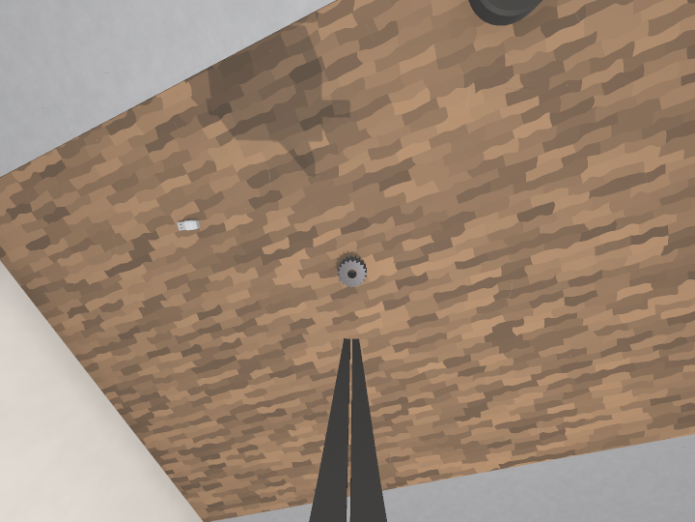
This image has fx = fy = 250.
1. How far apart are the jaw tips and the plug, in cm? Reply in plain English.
The gap from the gripper tips to the plug is around 35.1 centimetres.
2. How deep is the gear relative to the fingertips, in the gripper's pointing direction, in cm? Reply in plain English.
For the fingertips to be even with the gear, the arm must advance 24.1 centimetres.
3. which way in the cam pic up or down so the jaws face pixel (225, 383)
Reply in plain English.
The gripper, to aim squarely at pixel (225, 383), must move in the image down.
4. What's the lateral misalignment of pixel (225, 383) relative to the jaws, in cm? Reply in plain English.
Compared with the fingertips, pixel (225, 383) sits off to the side by 23.3 centimetres to the left.
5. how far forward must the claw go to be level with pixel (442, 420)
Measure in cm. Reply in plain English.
Ignoring sideways offset, pixel (442, 420) is ahead of the fingertips along the approach axis by 25.1 centimetres.
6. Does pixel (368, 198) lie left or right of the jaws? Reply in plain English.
Relative to the end effector, pixel (368, 198) falls on the right.
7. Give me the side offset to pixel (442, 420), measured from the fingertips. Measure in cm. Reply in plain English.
The left/right displacement of pixel (442, 420) relative to the tool tip is 16.3 centimetres to the right.
